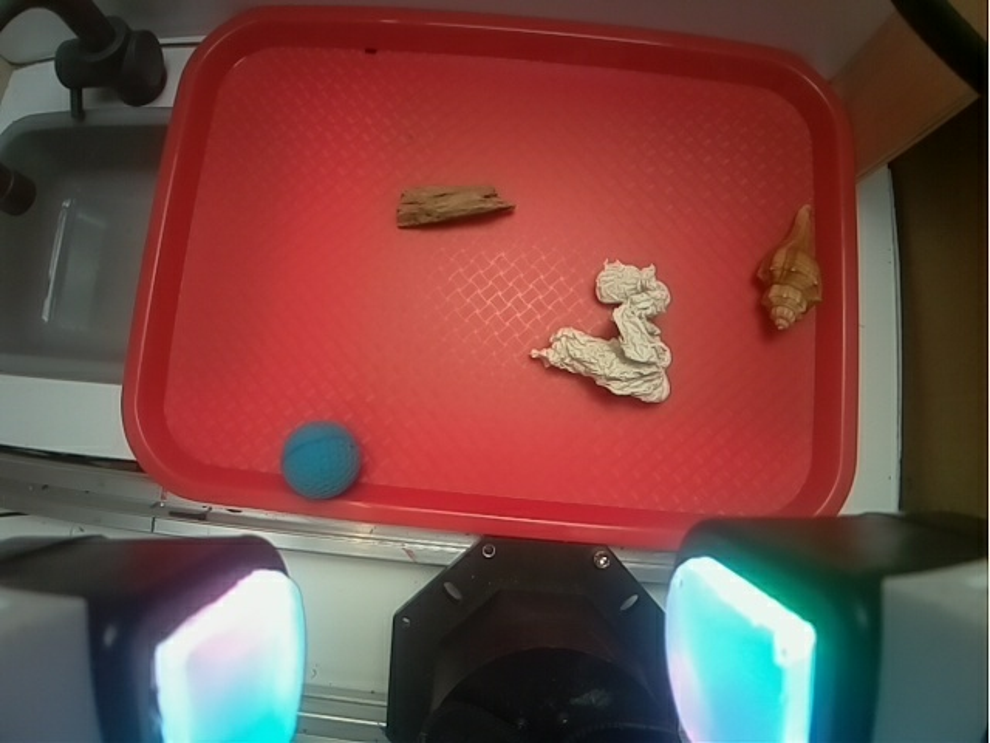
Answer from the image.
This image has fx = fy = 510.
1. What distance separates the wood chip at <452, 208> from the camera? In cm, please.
That's 28.7 cm.
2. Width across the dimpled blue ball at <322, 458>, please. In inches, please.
I'd put it at 1.6 in.
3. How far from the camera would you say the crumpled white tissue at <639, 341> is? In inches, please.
Close to 10.4 in.
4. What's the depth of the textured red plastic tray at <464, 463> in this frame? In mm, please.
Somewhere near 287 mm.
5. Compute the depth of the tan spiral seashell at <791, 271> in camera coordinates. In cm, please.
Close to 27.6 cm.
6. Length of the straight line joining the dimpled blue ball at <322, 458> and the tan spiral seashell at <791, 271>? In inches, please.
Estimated: 10.8 in.
